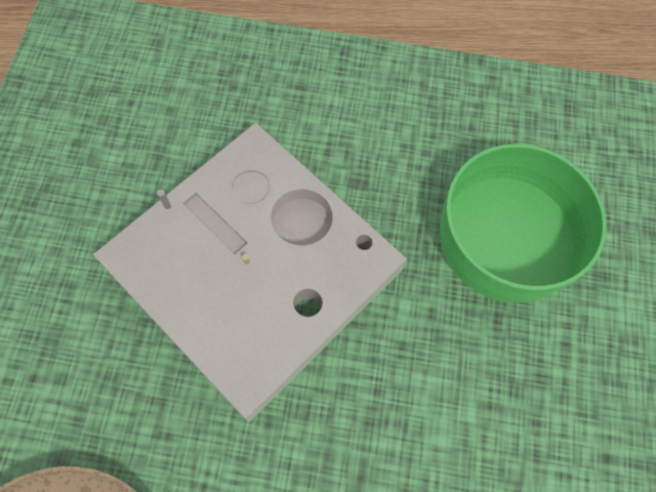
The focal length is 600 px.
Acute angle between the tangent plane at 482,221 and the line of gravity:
90 deg
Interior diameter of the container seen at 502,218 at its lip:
109 millimeters
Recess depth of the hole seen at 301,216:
17 millimeters
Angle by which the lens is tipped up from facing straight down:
21 deg
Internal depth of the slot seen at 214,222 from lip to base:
5 millimeters
